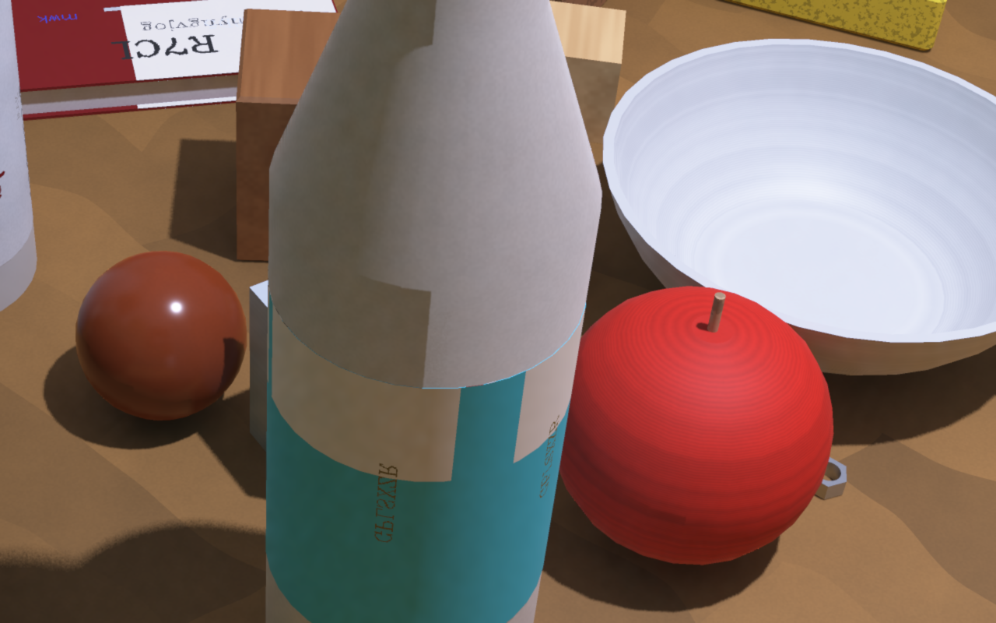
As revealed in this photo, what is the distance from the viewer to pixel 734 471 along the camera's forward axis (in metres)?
0.406

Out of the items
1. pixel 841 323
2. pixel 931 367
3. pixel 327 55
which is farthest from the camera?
pixel 841 323

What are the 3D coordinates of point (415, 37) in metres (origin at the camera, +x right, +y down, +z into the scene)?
(-0.013, -0.044, 0.288)

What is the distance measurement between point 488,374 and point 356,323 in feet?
0.084

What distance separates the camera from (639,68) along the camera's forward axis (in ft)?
1.994

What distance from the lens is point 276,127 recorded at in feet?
1.590

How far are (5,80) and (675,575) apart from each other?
20.7cm

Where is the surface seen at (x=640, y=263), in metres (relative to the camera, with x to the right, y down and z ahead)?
(0.042, -0.014, 0.531)

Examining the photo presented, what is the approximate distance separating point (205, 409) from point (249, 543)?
47 millimetres

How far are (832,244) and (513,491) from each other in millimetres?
223

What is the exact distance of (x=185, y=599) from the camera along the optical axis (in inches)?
16.69

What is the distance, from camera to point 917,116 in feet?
1.804

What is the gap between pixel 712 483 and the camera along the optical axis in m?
0.406

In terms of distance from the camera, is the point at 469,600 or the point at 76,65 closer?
the point at 469,600

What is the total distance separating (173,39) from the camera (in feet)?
1.887

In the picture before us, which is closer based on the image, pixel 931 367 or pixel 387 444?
pixel 387 444

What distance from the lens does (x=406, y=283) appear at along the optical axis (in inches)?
11.94
